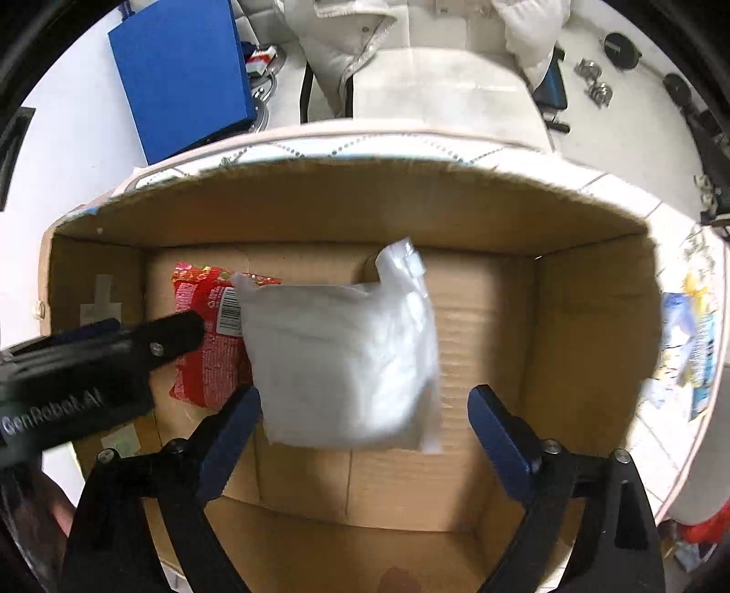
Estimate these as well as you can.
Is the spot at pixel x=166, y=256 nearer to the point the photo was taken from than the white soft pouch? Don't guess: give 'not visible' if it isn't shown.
no
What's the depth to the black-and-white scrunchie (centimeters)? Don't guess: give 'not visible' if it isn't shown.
not visible
